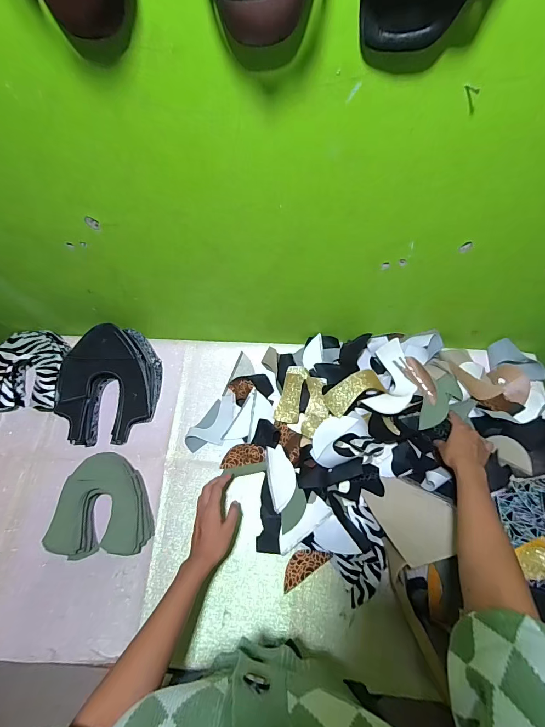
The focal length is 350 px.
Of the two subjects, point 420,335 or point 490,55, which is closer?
point 490,55

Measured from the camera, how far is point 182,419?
2.416 feet

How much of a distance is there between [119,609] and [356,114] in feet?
2.65

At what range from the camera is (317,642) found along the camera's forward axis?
56.9cm

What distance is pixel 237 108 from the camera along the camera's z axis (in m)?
0.37

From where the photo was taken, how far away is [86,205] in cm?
50.5

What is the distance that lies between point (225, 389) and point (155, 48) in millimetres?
560

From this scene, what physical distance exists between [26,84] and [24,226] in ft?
0.76

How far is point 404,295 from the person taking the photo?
635 mm

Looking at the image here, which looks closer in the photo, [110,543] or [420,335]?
[110,543]

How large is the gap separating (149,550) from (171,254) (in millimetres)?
530

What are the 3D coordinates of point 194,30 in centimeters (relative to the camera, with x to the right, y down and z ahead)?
(-7.1, -30.4, 31.8)

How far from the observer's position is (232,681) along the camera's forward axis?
28.3 cm

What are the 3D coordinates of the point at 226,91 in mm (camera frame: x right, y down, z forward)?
(-48, -282, 360)

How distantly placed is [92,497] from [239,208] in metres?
0.58

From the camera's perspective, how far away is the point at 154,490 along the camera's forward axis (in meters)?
0.68

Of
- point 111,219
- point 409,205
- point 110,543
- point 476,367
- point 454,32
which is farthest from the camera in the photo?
point 476,367

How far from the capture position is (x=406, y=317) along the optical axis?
2.303 feet

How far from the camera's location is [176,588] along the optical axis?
48.1cm

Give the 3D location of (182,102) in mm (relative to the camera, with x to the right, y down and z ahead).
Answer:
(-97, -281, 376)

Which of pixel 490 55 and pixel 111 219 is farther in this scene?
pixel 111 219

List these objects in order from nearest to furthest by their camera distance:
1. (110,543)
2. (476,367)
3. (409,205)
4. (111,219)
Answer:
(409,205) → (111,219) → (110,543) → (476,367)

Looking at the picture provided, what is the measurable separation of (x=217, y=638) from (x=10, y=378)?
654 millimetres
